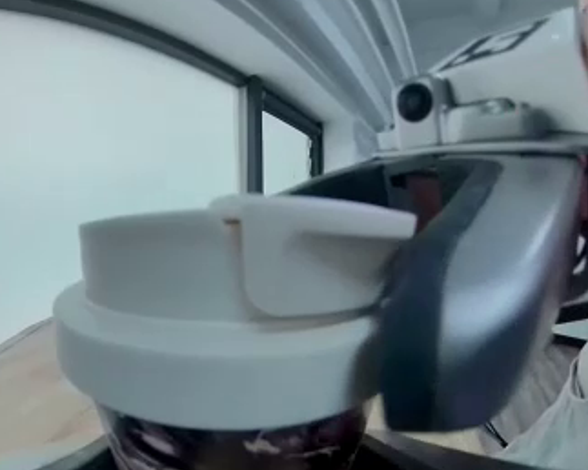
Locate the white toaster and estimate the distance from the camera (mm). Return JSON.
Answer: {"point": null, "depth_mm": null}
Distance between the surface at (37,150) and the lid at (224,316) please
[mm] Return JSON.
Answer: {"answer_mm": 1001}
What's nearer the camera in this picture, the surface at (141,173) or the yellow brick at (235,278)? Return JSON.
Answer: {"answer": null}
